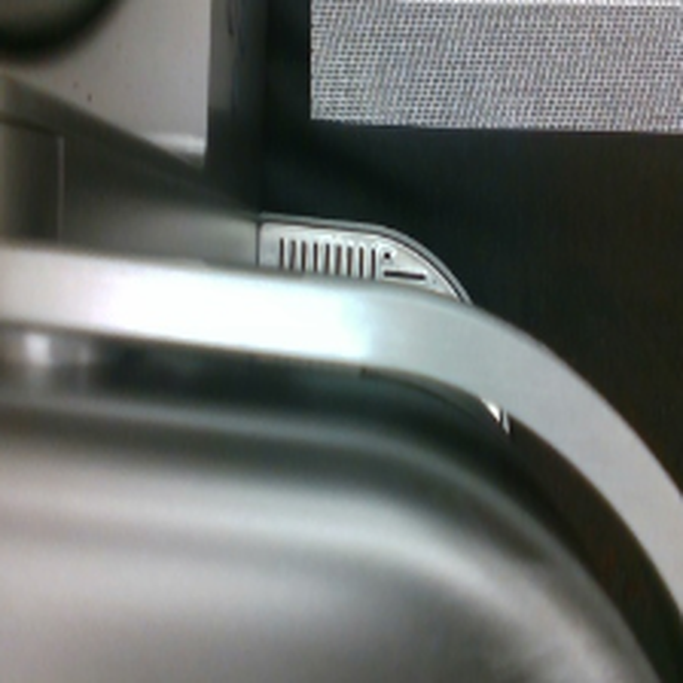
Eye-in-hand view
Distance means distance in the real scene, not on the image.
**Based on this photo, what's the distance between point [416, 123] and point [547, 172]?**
6.9 centimetres

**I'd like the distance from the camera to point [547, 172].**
38.3 centimetres

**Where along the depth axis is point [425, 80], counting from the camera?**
38.4 centimetres

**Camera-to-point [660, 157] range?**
38.1 centimetres

